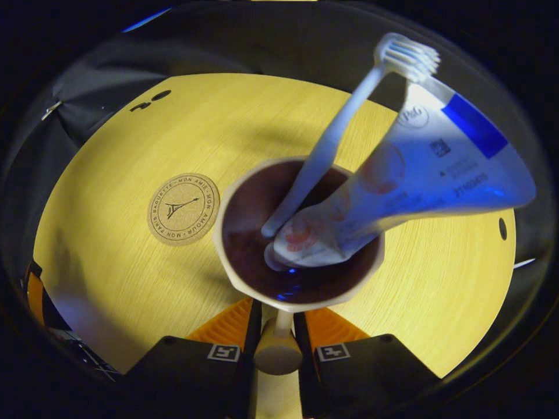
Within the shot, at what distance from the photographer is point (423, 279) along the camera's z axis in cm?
15.2

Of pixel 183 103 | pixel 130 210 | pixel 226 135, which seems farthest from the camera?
pixel 183 103

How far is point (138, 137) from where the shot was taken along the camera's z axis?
243mm

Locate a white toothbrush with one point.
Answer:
(332,134)

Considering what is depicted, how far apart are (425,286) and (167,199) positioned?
0.324 m

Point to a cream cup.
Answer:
[220,233]

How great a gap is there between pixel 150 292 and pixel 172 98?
42.5 centimetres

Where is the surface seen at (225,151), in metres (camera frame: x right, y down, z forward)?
(-0.068, -0.084, 0.219)

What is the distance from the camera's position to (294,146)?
22.2cm

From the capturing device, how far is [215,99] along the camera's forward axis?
0.906ft

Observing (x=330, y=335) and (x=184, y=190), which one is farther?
(x=184, y=190)

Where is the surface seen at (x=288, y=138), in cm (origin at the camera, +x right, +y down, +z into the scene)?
(1.2, -10.6, 22.8)

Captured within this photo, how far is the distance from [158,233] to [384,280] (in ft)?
0.809

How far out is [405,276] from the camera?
0.510 ft

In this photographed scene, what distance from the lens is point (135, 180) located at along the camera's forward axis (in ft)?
0.668

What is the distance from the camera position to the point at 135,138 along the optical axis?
24.3 cm

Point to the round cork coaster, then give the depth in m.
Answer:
(183,208), 0.186 m

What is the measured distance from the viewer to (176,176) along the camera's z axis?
0.204 meters

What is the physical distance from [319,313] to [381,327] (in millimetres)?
106

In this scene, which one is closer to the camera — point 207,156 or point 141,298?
point 141,298
